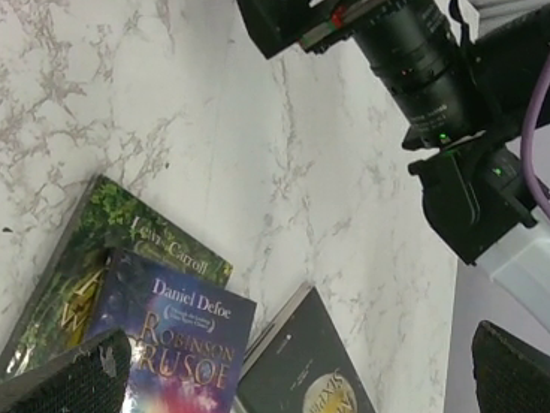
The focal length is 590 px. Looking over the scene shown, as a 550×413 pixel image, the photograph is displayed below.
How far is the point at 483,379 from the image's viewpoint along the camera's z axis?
134mm

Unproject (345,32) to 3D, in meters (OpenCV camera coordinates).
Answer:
(0.044, -0.107, 0.371)

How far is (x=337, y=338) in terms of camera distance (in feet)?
2.072

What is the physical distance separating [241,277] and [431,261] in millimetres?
380

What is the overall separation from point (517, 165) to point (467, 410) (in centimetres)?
60.2

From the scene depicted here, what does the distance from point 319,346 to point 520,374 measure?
0.510 meters

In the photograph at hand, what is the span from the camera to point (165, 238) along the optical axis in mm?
474

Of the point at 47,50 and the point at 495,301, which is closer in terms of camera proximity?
the point at 47,50

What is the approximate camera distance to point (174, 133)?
0.503 m

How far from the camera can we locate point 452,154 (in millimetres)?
395

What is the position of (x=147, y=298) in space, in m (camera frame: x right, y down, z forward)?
(-0.095, 0.069, 0.436)

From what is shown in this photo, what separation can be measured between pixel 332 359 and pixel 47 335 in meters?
0.321

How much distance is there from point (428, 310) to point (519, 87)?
1.689ft

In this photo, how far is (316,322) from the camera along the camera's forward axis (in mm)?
606

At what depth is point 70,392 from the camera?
4.49 inches

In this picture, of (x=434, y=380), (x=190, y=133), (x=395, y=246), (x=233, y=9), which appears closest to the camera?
(x=190, y=133)

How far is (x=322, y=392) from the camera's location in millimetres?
605

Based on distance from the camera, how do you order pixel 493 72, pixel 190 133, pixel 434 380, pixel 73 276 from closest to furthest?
1. pixel 493 72
2. pixel 73 276
3. pixel 190 133
4. pixel 434 380

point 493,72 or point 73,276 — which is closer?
point 493,72

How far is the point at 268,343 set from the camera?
1.816 feet

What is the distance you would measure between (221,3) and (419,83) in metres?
0.235

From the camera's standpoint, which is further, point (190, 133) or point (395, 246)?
point (395, 246)

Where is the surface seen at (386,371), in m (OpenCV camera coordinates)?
(0.146, 0.216, 0.743)
